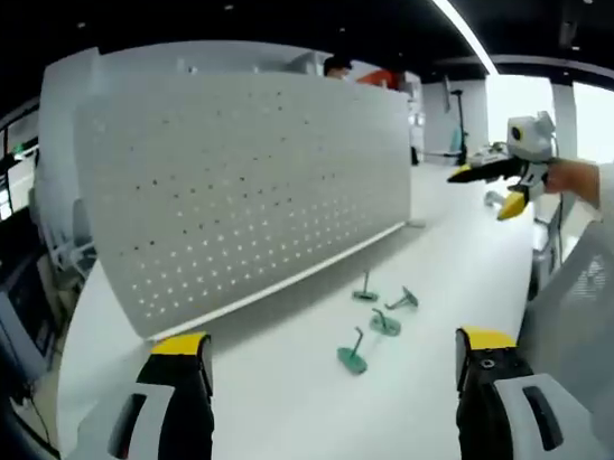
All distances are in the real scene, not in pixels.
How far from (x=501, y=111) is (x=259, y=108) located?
5.163 meters

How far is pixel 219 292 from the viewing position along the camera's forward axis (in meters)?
0.358

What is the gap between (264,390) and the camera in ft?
0.742

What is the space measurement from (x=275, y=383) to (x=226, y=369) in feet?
0.226

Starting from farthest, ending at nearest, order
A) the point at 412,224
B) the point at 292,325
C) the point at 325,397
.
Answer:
the point at 412,224, the point at 292,325, the point at 325,397

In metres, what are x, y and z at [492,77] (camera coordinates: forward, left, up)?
(2.918, -3.622, 3.073)

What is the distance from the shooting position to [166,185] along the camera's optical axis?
0.277 m

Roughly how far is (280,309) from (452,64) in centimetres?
540.8

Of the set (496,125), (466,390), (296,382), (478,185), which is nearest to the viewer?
(466,390)

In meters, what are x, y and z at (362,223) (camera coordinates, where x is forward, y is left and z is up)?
(0.526, -0.124, 0.015)

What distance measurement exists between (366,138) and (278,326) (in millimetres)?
407

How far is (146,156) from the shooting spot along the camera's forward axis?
0.250m

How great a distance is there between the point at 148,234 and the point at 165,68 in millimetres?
2741

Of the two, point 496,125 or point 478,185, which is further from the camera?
point 496,125

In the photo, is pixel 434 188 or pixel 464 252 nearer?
pixel 464 252

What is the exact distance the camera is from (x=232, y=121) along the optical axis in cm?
30.9

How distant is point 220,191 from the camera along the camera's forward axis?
32.6cm

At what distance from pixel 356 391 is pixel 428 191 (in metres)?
0.962

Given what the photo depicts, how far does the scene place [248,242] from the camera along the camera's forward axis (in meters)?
0.372

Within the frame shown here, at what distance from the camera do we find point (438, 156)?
1.979 m

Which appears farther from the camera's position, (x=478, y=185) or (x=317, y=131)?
(x=478, y=185)

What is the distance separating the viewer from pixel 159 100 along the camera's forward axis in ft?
0.780

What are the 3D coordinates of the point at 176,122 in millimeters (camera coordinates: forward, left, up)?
(262, 179, 141)
